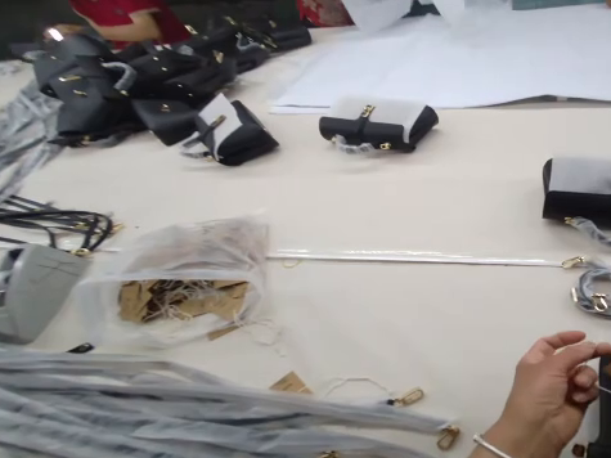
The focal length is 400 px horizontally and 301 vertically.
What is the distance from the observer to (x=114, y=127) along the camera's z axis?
136.0cm

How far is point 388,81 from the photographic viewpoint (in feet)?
3.516

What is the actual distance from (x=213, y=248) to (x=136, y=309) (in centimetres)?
19.2

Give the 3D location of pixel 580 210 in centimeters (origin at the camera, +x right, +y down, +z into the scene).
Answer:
(41.8, -4.0, 51.9)

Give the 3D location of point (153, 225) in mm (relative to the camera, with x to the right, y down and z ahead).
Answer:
(-297, -9, 1019)

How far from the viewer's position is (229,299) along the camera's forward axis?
77.8 cm

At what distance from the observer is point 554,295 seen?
49.8 centimetres

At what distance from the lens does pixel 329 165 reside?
93.3 centimetres

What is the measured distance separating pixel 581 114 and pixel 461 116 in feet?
0.889

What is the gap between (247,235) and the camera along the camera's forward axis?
82.0 centimetres

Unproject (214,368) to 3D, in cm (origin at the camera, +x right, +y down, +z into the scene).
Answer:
(-12.4, 27.9, 68.4)

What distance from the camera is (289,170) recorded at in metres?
0.980

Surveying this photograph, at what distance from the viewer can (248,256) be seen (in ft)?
2.564

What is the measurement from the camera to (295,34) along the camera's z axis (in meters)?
1.502
